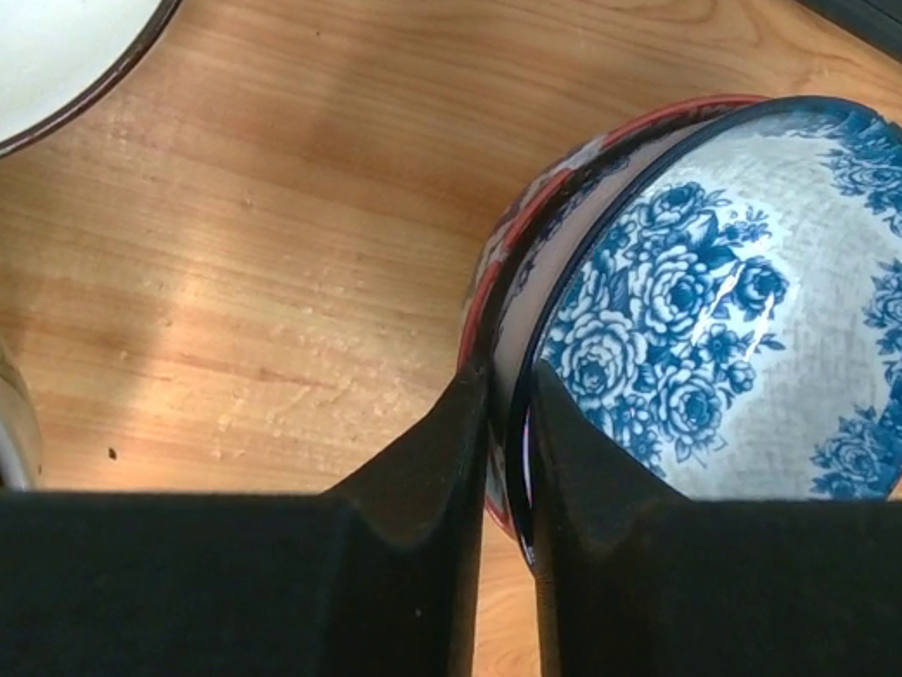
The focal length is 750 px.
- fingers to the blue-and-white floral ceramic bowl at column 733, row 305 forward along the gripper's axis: 0.031 metres
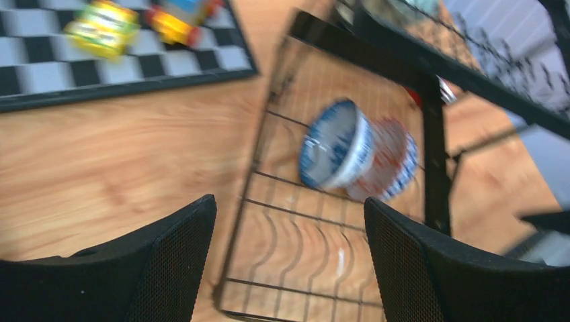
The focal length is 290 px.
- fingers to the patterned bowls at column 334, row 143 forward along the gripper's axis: 0.202 metres
